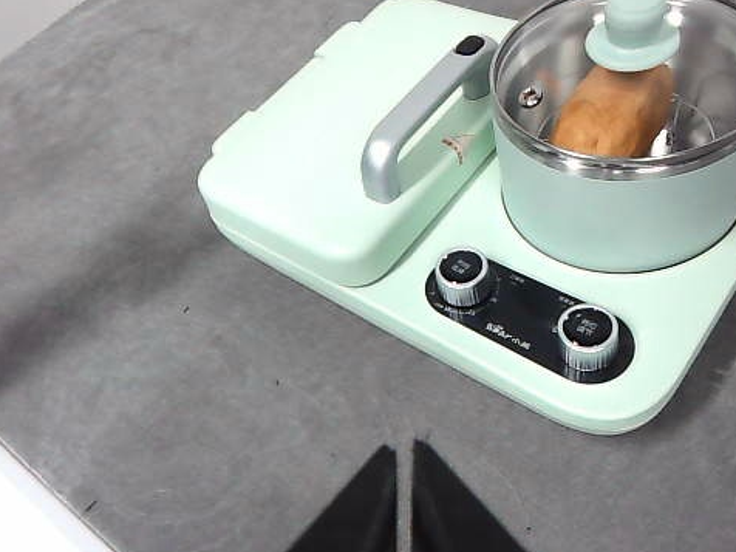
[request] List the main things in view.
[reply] Mint green cooking appliance, pot with a clear lid, brown food item, grey tabletop, dark gripper fingers
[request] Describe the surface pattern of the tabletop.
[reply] It is mottled grey, like concrete, with a few small dark marks.
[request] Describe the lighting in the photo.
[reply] Bright and fairly even
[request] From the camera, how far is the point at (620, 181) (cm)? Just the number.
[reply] 35.9
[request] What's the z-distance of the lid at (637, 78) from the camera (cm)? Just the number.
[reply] 39.0
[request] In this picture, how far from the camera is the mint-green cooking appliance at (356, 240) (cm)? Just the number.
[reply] 43.6
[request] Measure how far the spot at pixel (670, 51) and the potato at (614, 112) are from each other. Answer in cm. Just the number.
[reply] 4.0
